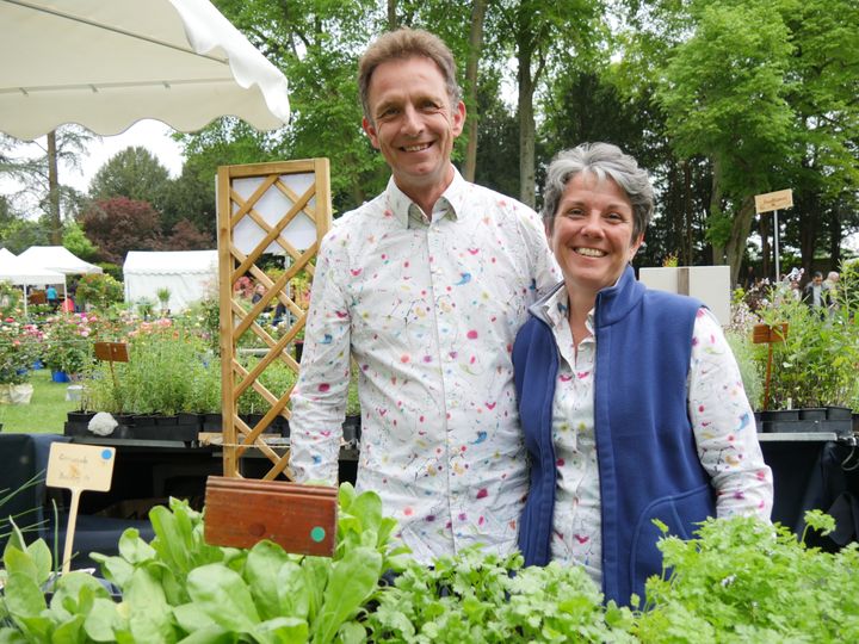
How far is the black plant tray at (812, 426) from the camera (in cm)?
305.7
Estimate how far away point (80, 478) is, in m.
1.408
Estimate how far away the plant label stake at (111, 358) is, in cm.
343.0
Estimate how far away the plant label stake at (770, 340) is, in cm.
302.5
